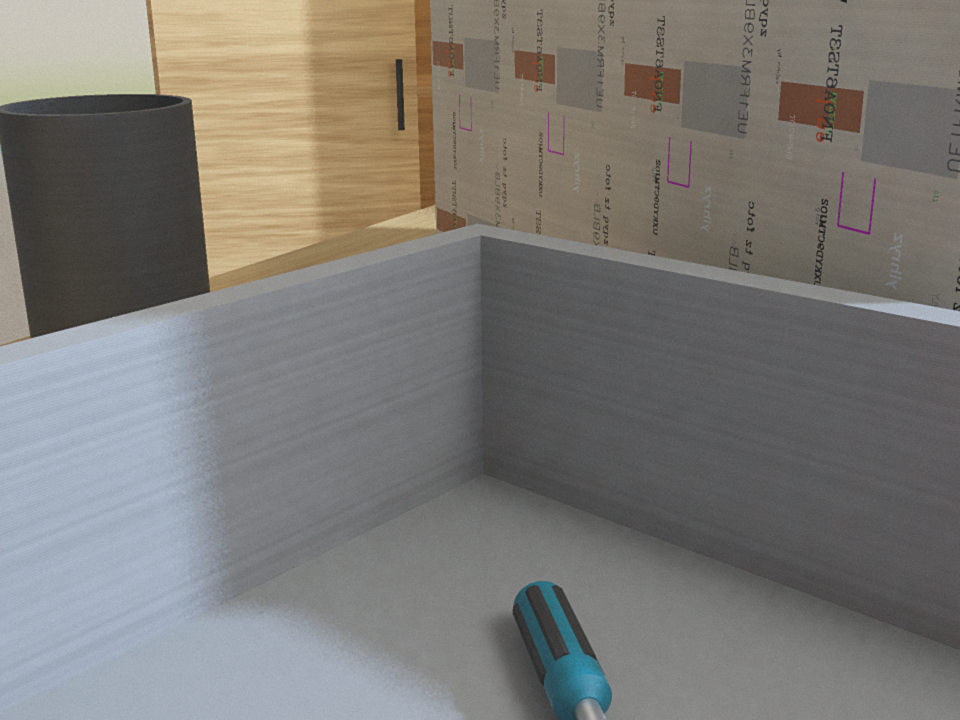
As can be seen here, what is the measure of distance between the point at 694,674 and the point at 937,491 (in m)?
0.064

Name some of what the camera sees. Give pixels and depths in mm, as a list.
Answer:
- mug (103, 205): 380 mm

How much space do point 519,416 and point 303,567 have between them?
0.074 meters

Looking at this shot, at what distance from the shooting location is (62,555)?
22.7cm

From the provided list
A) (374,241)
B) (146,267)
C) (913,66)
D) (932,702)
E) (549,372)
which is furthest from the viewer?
(374,241)

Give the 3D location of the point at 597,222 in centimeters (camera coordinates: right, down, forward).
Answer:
(4.0, -4.7, 37.7)

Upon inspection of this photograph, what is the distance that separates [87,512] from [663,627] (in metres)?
0.128

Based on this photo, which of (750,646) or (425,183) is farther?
(425,183)

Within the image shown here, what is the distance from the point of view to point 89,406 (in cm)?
22.4

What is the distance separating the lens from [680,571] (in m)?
0.273

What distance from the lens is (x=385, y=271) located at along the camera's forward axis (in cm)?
27.9

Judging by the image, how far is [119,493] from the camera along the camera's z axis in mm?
234

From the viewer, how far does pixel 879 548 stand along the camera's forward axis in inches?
9.73

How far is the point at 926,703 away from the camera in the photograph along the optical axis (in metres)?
0.224

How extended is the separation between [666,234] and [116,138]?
0.187 metres

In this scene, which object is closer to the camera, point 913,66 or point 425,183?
point 913,66

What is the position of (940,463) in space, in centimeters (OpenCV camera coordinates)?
(9.7, 2.2, 23.3)

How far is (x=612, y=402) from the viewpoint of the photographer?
0.288 metres
